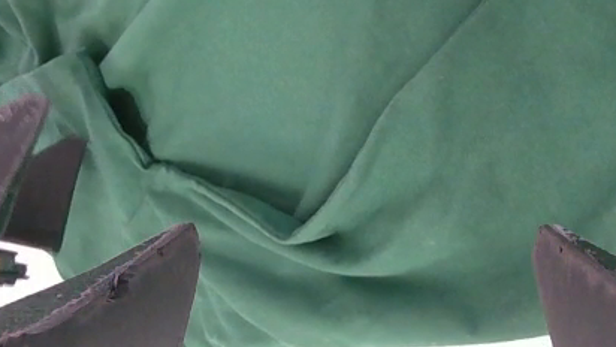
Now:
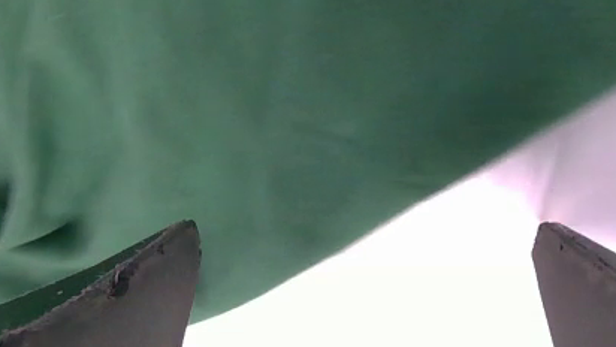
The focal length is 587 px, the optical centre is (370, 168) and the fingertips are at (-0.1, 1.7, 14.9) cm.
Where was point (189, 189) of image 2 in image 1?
[482, 232]
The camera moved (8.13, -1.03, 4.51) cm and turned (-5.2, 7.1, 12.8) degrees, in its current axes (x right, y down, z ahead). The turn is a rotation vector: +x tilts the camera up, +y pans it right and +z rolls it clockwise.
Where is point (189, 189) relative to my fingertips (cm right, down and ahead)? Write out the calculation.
Match in image 1: (482, 232)
Lens distortion: small
With the camera's turn undone = (482, 232) rotated by (5.2, -7.1, -12.8) degrees = (413, 160)
Disparity in x = 413 - 189 = 224 px
Pixels from centre = 413 - 370 = 43 px
Depth = (focal length × move right - pixels from centre × move ahead) / disparity = (587 × 8.13 - 43 × 4.51) / 224 = (4772.31 - 193.93) / 224 = 4578.38 / 224 = 20.4 cm
Right of the camera = (x - centre x) × depth / focal length = (189 - 370) × 20.4 / 587 = -6.3 cm
Down from the camera = (y - centre y) × depth / focal length = (189 - 168) × 20.4 / 587 = 0.7 cm
Offset = (right, down, depth) - fingertips = (-6.3, 0.7, 20.4) - (-0.1, 1.7, 14.9) = (-6.2, -1.0, 5.5) cm
Between the fingers? no
